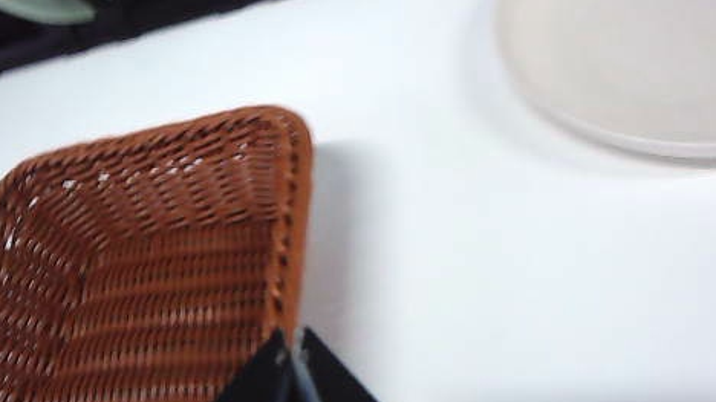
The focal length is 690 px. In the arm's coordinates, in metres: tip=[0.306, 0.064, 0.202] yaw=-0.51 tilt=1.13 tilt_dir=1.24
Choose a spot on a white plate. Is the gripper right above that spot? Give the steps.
White plate: at (650, 11)
Spot straight below the gripper: below the picture
Offset right in the picture ≈ 0.144 m
Offset up in the picture ≈ 0.264 m
Picture right, in the arm's axes = (cos(yaw), sin(yaw)) = (cos(-0.51), sin(-0.51)) = (0.873, -0.488)
Picture up, in the arm's axes = (-sin(yaw), cos(yaw)) = (0.488, 0.873)
Move = offset right · picture right + offset up · picture up = 0.144 · (0.873, -0.488) + 0.264 · (0.488, 0.873) = (0.255, 0.160) m
New position = tip + move = (0.306, 0.064) + (0.255, 0.160) = (0.561, 0.224) m
Distance to move = √(0.255² + 0.160²) = 0.301 m
Lined up (within 0.02 m)? 0.301 ≥ 0.02, so no
